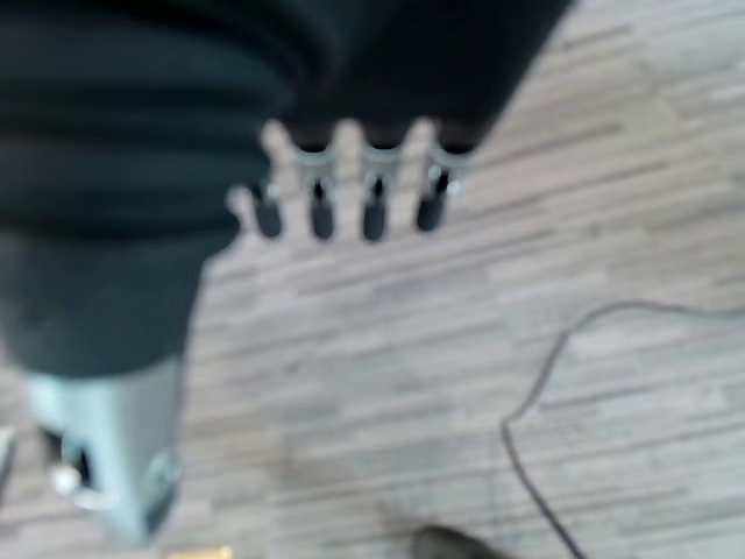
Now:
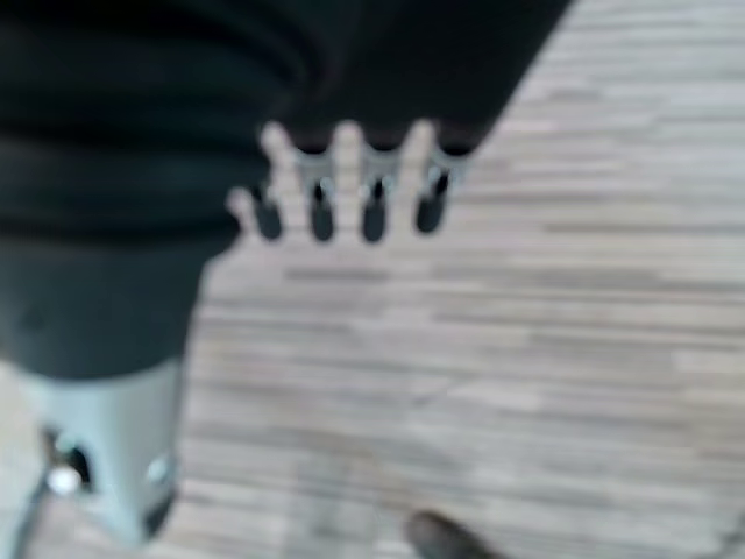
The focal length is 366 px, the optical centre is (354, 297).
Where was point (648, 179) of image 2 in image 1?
hidden
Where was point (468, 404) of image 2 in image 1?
[327, 367]
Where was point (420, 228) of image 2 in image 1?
on the gripper
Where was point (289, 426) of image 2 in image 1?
[186, 430]
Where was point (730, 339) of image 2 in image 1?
[519, 254]
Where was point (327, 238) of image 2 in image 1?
on the gripper
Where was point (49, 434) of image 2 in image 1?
on the gripper
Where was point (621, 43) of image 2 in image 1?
hidden
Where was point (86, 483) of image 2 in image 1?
on the gripper
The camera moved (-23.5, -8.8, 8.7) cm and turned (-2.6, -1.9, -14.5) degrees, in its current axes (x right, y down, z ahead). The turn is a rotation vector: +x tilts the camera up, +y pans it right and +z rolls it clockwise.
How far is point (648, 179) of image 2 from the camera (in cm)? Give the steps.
Same point in image 1: hidden, so can't triangulate
Depth by eye ≈ 66.0 cm
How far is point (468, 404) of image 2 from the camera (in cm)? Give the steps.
Same point in image 1: (327, 367)
Lens distortion: small
With the camera's turn undone = (327, 367) rotated by (2.6, 1.9, 14.5) degrees = (325, 343)
Shift in x = 325 - 468 = -143 px
Pixels from centre = 325 - 354 = -29 px
Depth = (focal length · move right - pixels from centre · move ahead) / shift = (366 · (-23.5) - (-29) · 8.7) / (-143) = (-8601 - (-252.3)) / (-143) = -8348.7 / (-143) = 58.4 cm
